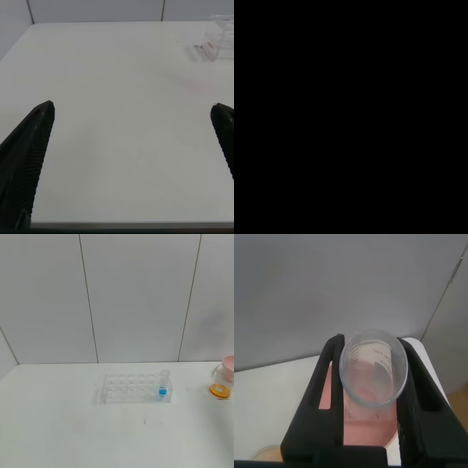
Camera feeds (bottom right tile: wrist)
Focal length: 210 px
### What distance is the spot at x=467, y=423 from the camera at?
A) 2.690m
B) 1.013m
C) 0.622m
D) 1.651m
B

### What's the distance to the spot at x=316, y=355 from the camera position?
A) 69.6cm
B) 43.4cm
B

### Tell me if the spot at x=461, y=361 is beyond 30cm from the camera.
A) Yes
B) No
A

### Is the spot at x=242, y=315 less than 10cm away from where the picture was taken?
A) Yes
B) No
B

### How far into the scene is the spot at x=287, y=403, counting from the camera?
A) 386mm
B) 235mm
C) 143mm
A

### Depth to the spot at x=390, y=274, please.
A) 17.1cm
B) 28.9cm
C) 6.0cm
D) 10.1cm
B

